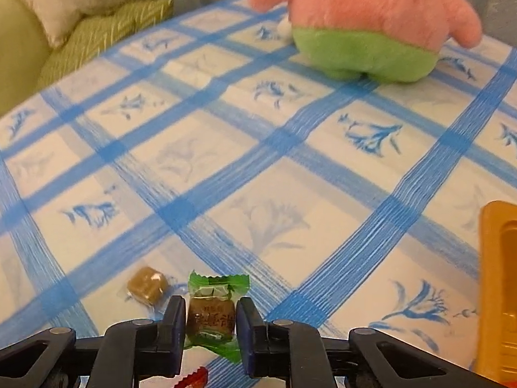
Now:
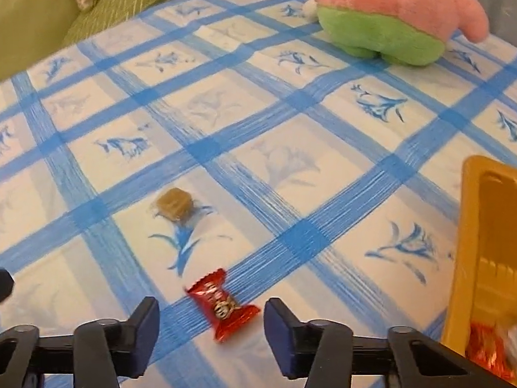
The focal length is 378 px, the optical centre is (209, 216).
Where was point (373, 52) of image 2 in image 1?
[358, 72]
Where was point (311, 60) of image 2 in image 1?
[290, 90]
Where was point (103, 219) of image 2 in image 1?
[72, 305]
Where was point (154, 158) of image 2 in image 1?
[123, 227]
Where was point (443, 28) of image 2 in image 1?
[434, 38]
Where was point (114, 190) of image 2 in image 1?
[82, 269]
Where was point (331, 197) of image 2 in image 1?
[325, 260]
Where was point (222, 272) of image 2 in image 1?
[203, 371]
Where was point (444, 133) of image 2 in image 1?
[447, 161]
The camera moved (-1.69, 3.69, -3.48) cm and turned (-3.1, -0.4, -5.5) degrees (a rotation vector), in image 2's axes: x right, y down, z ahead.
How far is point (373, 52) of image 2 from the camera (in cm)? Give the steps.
Match in image 1: (358, 72)
Lens distortion: too large to triangulate
Estimated depth ≈ 38.4 cm
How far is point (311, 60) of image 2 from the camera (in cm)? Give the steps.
Match in image 1: (290, 90)
Lens distortion: too large to triangulate
Estimated depth ≈ 39.5 cm
